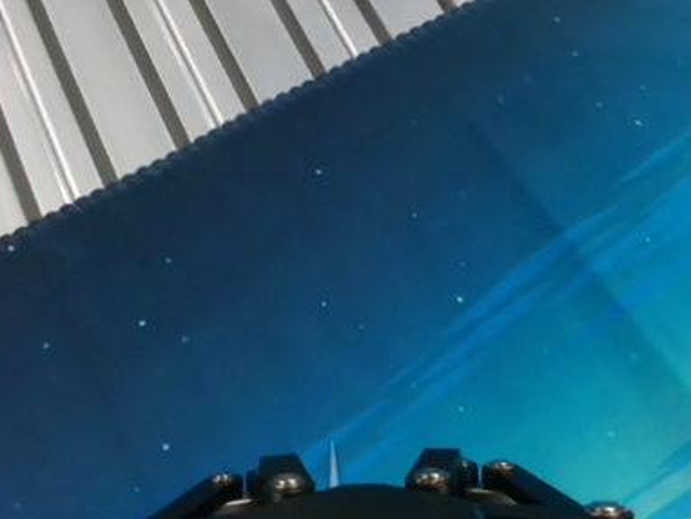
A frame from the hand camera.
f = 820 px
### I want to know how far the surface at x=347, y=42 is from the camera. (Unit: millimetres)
around 441 mm

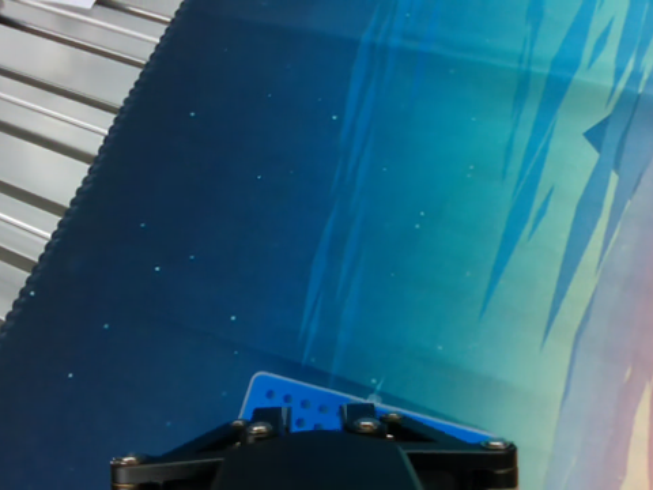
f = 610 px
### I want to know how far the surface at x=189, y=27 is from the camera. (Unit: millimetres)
around 446 mm

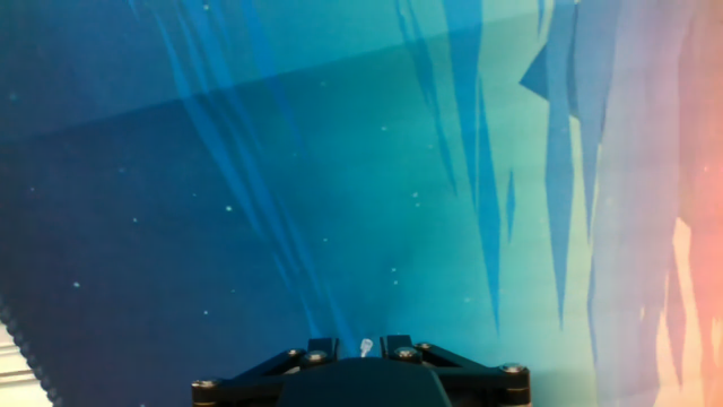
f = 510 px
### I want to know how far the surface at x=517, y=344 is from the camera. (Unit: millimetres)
around 286 mm

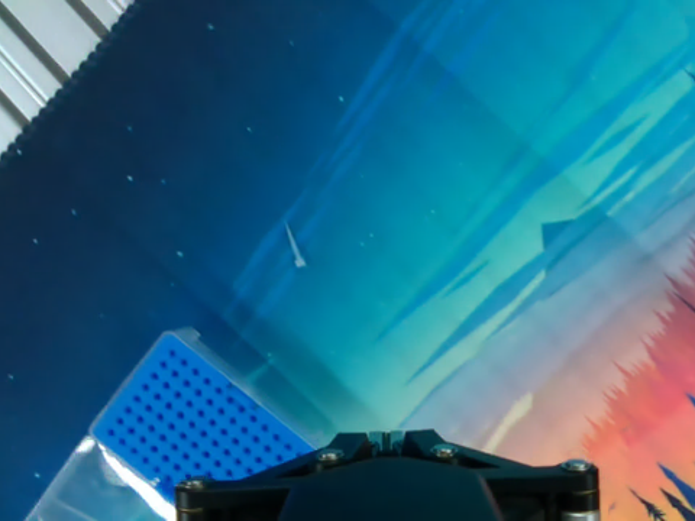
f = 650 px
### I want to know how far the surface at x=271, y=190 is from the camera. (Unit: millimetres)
around 436 mm

